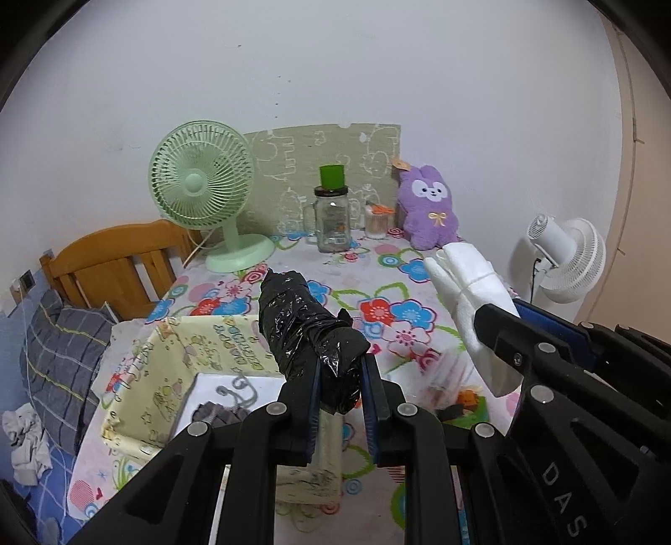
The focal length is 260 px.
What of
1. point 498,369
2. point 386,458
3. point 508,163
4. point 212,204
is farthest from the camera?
point 508,163

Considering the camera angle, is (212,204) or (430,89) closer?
(212,204)

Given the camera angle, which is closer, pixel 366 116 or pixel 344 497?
pixel 344 497

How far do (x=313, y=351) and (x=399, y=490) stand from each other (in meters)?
0.176

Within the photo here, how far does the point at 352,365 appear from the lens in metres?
0.112

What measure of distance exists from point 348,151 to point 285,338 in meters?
0.573

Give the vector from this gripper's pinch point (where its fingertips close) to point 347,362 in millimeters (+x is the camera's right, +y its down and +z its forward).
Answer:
(4, -4, -19)

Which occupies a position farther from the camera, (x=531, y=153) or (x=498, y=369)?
(x=531, y=153)

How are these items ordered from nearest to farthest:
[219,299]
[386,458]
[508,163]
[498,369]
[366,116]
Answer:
[386,458] < [498,369] < [219,299] < [366,116] < [508,163]

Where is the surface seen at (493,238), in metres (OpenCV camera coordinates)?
(0.505, -0.177, 0.718)

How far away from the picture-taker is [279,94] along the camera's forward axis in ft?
1.549

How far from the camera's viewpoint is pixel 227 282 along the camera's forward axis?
0.493 m

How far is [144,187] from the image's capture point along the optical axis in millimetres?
546

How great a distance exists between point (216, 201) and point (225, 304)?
7.39 inches

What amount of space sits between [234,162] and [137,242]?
0.502 meters

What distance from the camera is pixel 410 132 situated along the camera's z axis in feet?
1.784

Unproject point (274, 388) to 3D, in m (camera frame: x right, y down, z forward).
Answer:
(-0.073, 0.109, 0.274)

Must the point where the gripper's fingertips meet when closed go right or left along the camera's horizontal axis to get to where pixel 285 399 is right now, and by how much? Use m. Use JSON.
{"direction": "left", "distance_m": 0.019}

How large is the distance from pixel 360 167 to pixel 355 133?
9.1 centimetres

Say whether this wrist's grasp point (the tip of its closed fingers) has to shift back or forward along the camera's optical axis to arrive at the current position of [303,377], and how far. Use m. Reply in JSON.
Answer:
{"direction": "back", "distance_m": 0.030}

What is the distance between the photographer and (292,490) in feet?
0.440

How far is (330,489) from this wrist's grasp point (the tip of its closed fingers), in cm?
9.3

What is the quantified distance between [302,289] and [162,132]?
692mm

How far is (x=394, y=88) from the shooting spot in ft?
1.558

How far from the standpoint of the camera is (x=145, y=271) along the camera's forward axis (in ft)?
2.236

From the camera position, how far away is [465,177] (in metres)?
0.611

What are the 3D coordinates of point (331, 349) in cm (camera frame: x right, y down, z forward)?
(-0.3, 2.6, 11.6)
